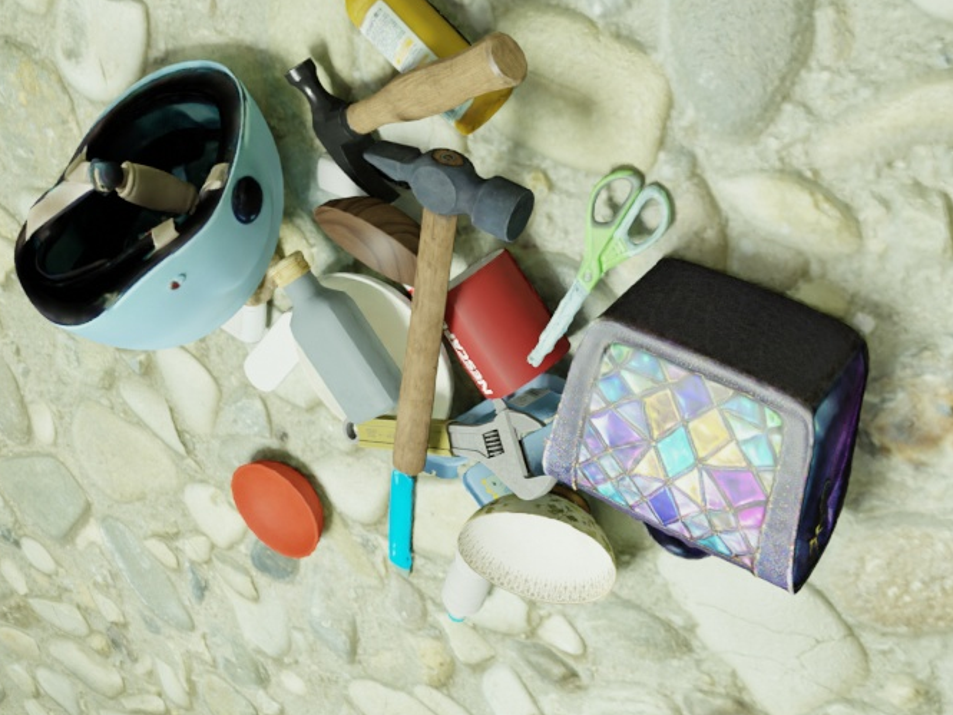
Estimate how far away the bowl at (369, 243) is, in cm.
108.2
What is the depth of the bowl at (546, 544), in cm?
115.9
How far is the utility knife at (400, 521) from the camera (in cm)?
131.8
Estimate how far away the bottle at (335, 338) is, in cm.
117.2
